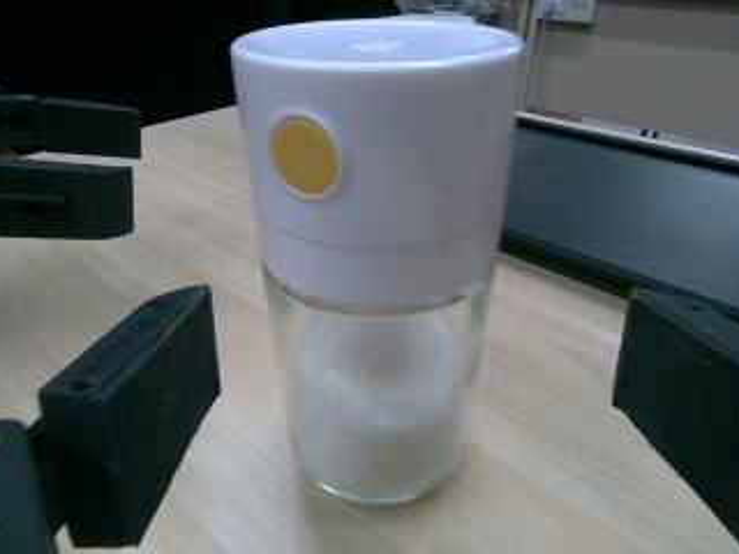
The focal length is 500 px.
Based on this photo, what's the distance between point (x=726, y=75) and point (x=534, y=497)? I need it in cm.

The distance is about 159.0 centimetres.

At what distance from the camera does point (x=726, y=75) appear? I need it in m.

I'd estimate 1.323 metres.

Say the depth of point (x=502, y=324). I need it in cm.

It's 23.2 centimetres away.

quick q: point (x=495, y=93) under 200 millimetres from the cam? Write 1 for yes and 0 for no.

1

